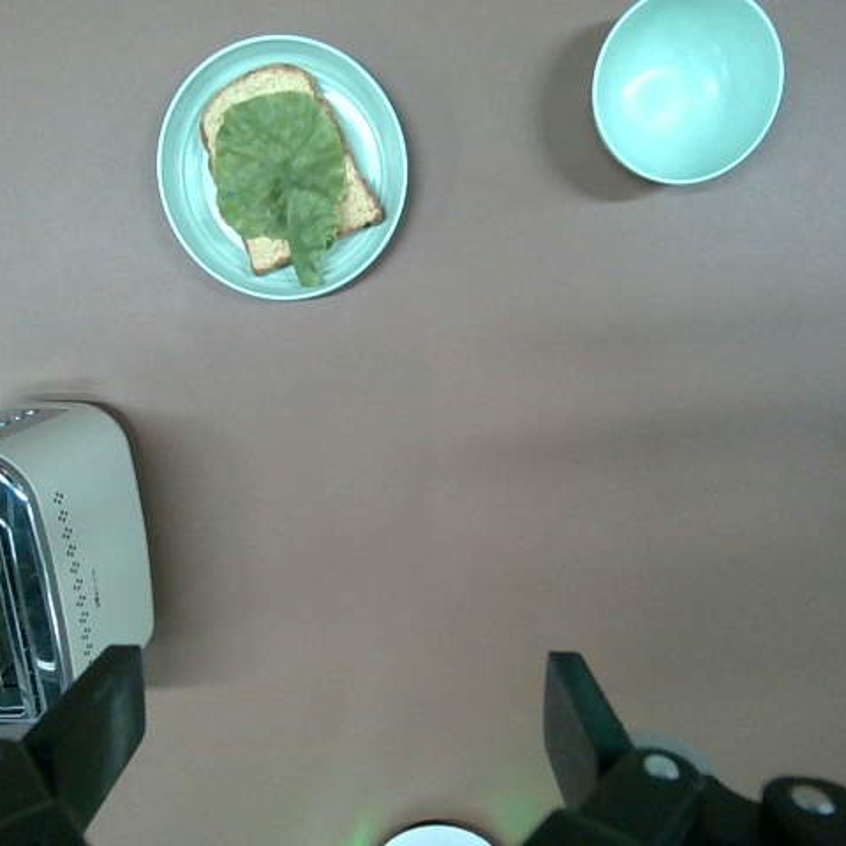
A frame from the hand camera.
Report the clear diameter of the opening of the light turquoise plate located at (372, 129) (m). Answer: 0.189
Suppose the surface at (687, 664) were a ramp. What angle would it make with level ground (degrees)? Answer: 0
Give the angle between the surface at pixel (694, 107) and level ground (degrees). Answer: 13
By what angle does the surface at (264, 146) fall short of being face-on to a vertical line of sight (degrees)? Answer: 3
